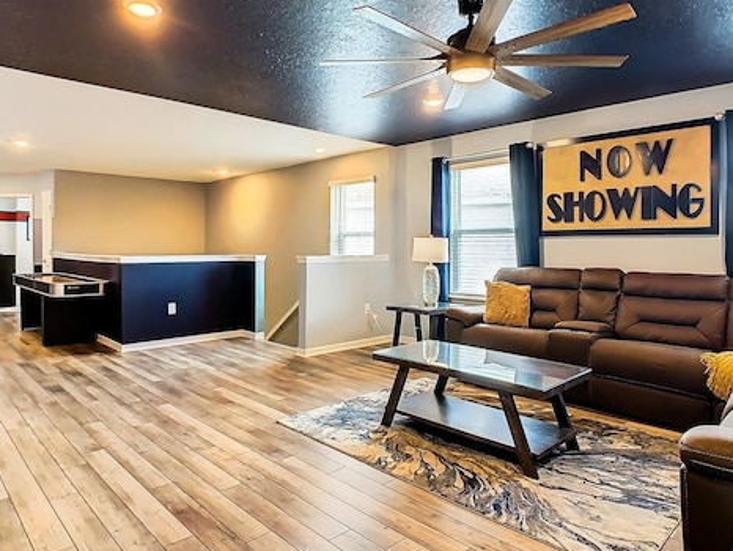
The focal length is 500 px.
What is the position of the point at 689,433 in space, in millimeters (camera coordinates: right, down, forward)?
(1085, 528, 1717)

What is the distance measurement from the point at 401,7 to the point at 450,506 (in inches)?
98.8

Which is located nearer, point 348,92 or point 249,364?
point 348,92

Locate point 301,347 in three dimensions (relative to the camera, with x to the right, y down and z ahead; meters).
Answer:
(-0.72, 0.78, 5.56)

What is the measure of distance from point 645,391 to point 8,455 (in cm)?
396

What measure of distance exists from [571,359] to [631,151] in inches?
76.9

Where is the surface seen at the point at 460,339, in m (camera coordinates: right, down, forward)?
(0.84, 0.57, 4.55)

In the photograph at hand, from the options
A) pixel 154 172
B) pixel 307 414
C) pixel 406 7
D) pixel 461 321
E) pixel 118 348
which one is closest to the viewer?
pixel 406 7

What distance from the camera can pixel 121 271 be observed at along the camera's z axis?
557 cm

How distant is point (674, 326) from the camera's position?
380 cm

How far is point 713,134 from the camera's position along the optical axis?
390 cm

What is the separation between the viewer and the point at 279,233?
807 cm

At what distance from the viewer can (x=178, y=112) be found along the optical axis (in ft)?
15.2

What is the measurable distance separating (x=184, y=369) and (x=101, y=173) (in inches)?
195

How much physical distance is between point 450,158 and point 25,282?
5639 millimetres

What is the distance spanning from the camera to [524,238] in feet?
16.4

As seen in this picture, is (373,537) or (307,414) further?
(307,414)

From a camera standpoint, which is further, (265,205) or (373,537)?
(265,205)

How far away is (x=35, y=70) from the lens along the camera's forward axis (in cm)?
341

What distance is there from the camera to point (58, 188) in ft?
25.7

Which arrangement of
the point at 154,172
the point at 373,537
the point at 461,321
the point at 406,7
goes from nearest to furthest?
the point at 373,537 → the point at 406,7 → the point at 461,321 → the point at 154,172

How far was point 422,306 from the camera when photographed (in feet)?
19.0

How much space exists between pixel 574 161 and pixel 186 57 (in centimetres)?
349
